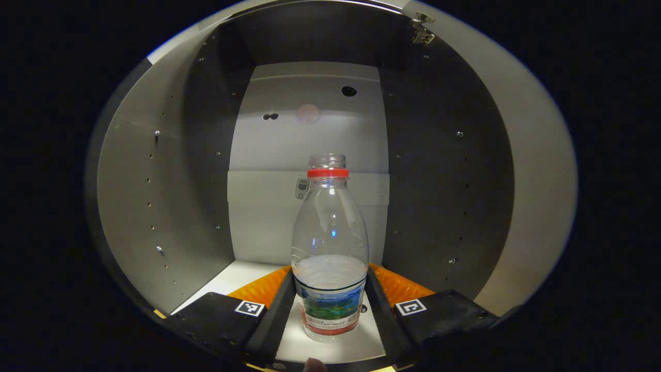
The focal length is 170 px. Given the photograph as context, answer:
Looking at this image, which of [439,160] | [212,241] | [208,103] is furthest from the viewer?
[212,241]

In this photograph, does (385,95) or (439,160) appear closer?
(439,160)

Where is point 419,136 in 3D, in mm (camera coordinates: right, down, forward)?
(139, -91, 214)

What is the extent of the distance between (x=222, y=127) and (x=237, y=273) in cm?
34.0

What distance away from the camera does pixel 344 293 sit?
0.095 metres

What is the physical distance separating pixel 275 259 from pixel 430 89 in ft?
1.487

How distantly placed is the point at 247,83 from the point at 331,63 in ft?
0.780

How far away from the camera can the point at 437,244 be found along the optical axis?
6.60 inches

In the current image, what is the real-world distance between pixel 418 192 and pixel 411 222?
5.7 centimetres

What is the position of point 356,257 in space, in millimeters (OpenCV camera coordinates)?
(19, 53, 102)

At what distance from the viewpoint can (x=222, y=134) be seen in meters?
0.268

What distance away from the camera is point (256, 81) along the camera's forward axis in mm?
316

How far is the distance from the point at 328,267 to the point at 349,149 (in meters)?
0.281

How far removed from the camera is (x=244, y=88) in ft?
0.995

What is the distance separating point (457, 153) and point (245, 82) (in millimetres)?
471

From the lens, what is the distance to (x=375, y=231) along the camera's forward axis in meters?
0.331

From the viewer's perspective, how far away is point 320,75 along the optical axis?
0.331 metres

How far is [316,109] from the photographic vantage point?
0.327 metres

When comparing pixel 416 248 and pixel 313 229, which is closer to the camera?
pixel 313 229

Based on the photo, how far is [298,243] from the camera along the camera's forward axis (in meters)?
0.108

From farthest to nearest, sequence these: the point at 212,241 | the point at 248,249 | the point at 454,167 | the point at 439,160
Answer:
1. the point at 248,249
2. the point at 212,241
3. the point at 439,160
4. the point at 454,167

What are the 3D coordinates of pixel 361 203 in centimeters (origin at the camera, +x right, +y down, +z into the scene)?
(6.6, 3.5, 32.5)
